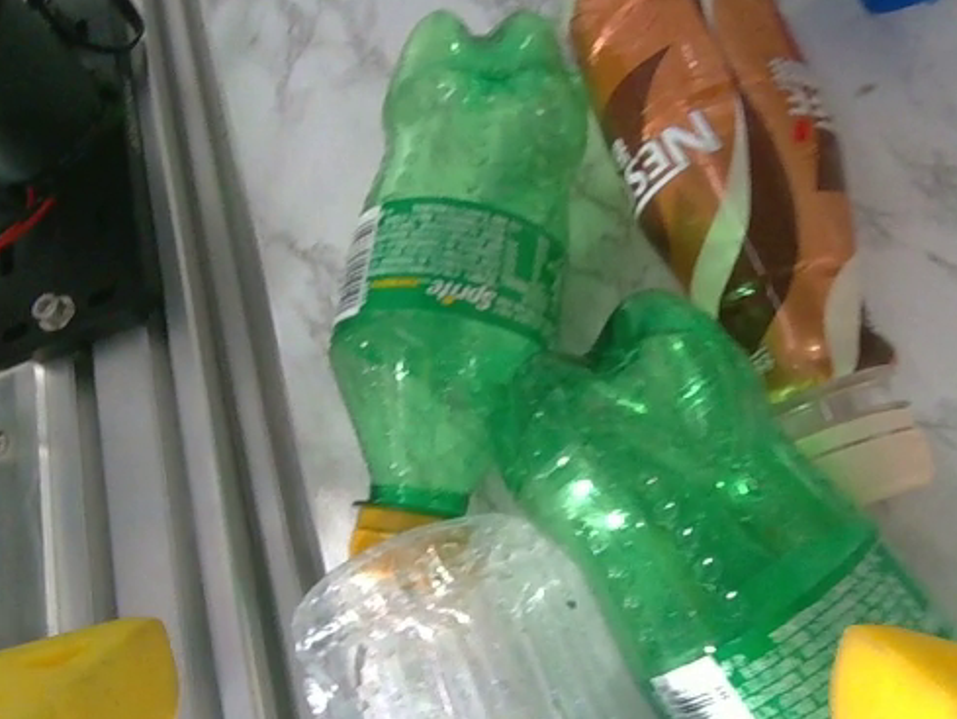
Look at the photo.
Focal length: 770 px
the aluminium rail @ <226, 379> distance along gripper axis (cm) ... 16.3
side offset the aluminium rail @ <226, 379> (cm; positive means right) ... -9.4
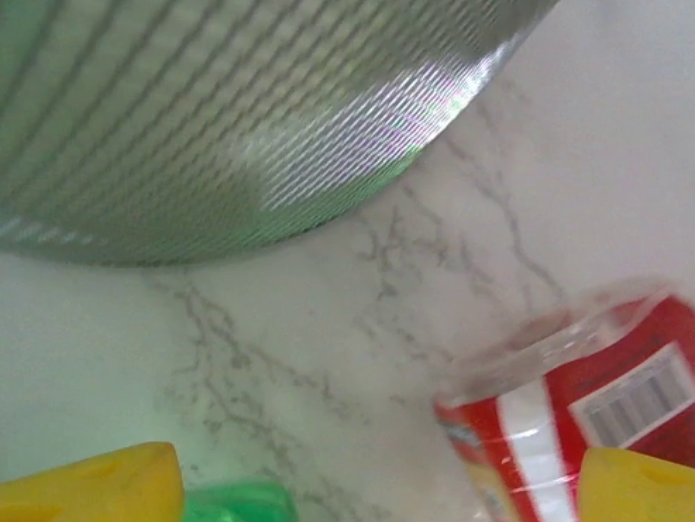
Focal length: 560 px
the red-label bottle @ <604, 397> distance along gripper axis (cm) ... 1.2
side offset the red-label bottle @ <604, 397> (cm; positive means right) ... 4.1
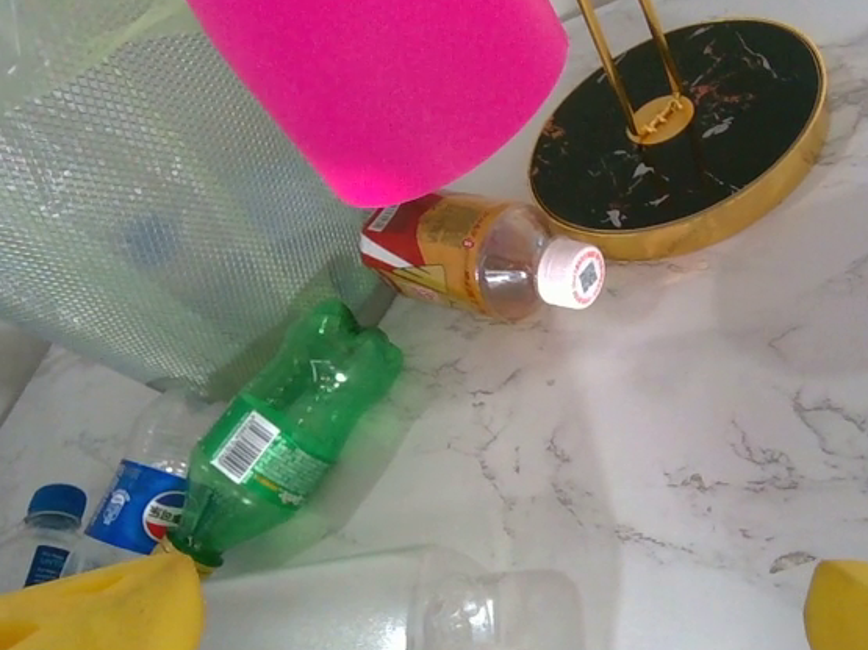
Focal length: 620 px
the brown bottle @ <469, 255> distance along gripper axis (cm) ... 20.8
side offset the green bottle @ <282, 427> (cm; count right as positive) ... -10.7
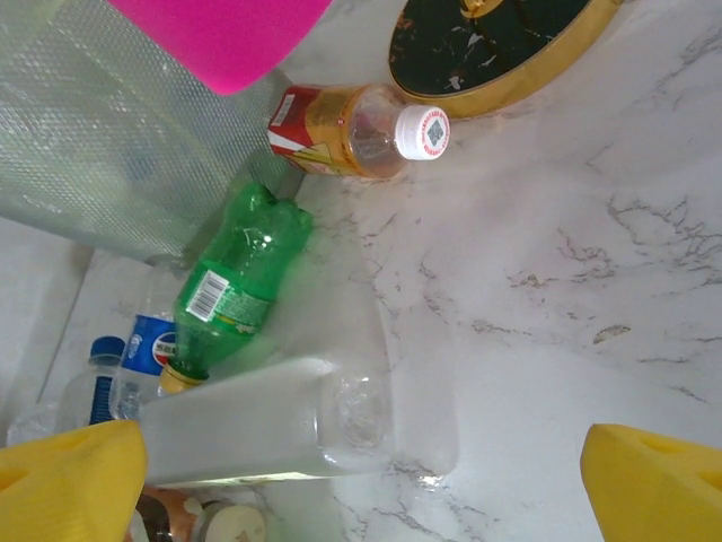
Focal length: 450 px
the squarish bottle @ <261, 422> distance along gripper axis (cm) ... 9.7
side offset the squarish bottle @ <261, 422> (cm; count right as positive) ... -5.1
